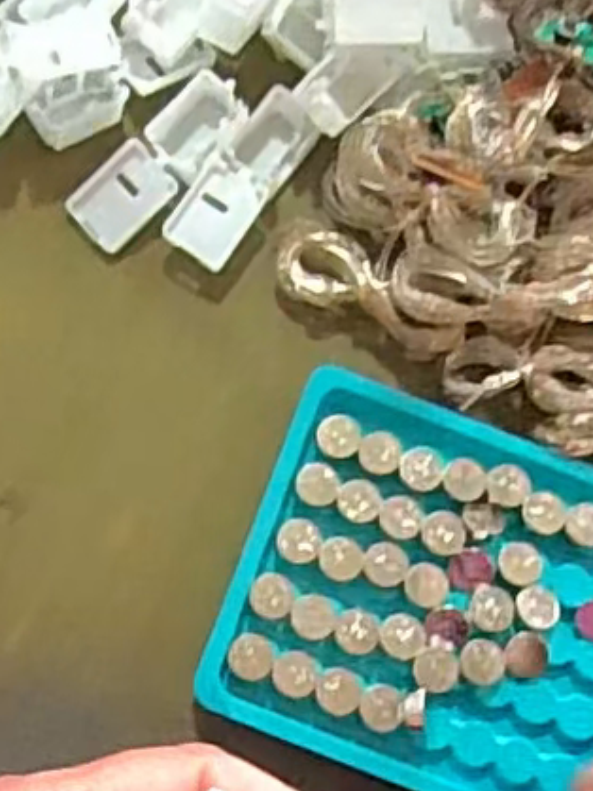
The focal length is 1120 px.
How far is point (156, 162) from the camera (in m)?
0.31
